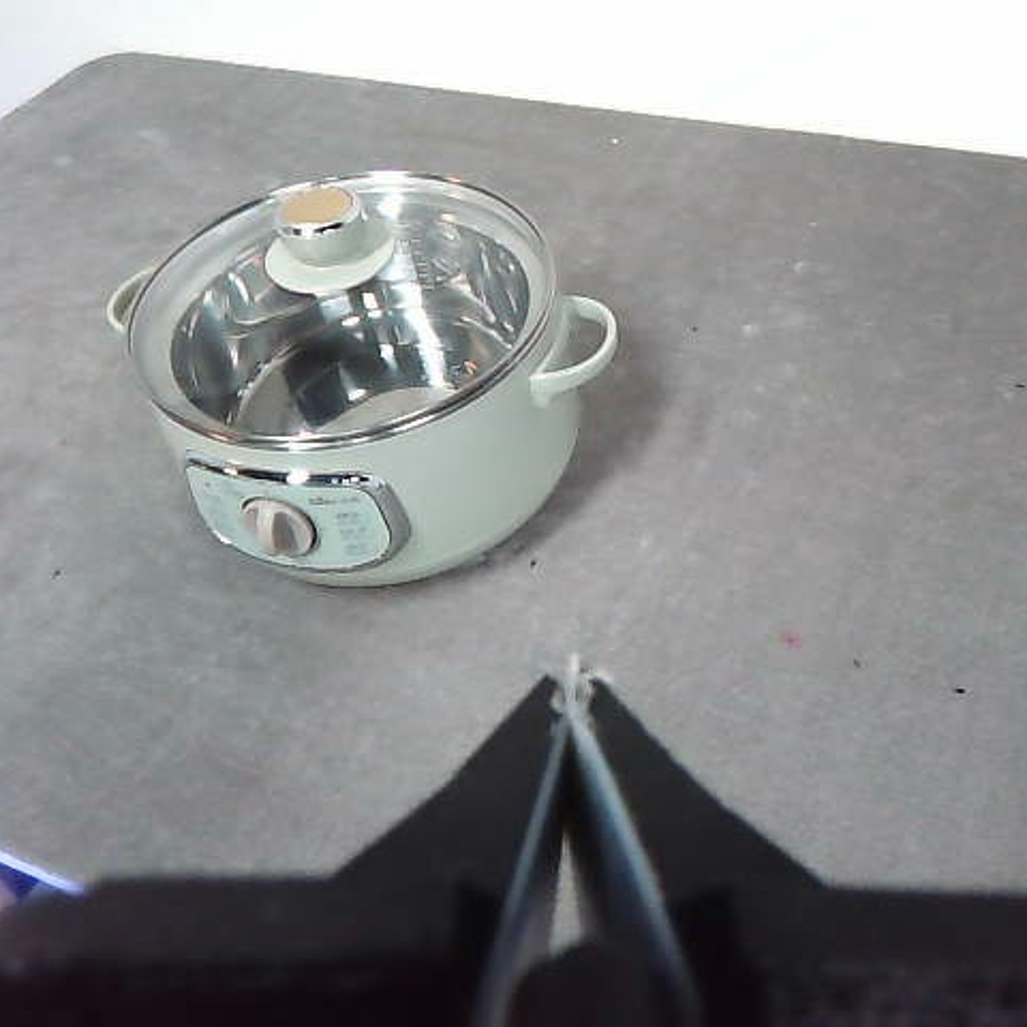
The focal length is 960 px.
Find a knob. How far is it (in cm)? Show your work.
Position in the image: (285, 533)
Edge pixels: (247, 526), (313, 526)
Size in pixels = 313 - 247 = 66 px
Physical size ≈ 3.5 cm
Distance = focal length × physical size / size in pixels = 960 × 3.5 / 66 = 50.9 cm
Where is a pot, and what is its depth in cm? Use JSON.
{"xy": [360, 369], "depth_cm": 63.3}
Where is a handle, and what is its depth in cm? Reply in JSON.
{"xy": [546, 384], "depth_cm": 51.0}
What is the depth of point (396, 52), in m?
0.955
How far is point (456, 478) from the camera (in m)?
0.504
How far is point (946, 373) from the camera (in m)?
0.646
